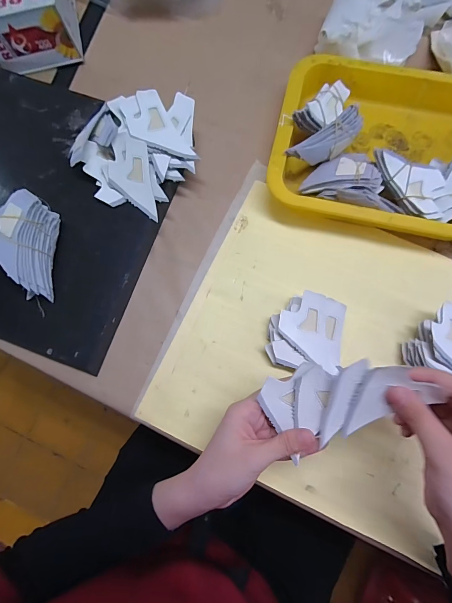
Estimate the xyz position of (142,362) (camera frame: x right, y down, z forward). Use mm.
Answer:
(-93, 71, 350)

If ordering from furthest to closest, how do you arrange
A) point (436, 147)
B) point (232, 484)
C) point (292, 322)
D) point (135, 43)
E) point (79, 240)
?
point (135, 43)
point (436, 147)
point (79, 240)
point (292, 322)
point (232, 484)

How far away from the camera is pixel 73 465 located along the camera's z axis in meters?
0.963

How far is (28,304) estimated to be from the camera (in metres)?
0.339

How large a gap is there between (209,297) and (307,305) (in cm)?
11.1

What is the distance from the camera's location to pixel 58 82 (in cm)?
43.4

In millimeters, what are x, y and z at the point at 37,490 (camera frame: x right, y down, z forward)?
(-596, 603, 950)

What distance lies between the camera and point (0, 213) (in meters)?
0.316

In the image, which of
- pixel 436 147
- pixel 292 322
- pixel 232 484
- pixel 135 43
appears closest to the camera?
pixel 232 484

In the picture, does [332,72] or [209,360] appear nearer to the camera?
[209,360]

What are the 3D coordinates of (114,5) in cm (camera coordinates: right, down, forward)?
(-15.0, -39.4, 46.7)

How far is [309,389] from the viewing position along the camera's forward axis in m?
0.262

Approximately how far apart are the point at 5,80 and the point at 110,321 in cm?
32.7

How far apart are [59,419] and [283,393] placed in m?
0.965

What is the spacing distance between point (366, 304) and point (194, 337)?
201 millimetres

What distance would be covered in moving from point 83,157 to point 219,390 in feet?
0.971

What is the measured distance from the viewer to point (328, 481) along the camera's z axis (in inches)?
12.37

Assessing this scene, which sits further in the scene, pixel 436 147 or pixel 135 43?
pixel 135 43

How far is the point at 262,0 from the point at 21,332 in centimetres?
53.0

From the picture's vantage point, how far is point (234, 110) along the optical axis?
1.420 feet

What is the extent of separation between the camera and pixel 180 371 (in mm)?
347

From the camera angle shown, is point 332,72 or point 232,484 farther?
point 332,72

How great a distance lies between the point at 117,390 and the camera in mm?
344
